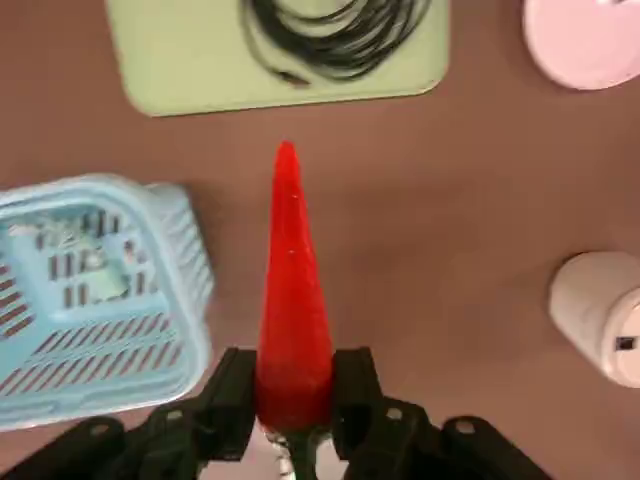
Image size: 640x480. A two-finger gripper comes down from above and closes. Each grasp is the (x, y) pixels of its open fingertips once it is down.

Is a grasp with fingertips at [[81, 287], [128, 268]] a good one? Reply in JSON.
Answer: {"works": true}

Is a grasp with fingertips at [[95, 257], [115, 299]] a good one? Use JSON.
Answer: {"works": true}

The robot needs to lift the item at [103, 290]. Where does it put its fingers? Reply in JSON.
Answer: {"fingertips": [[100, 257], [116, 298]]}

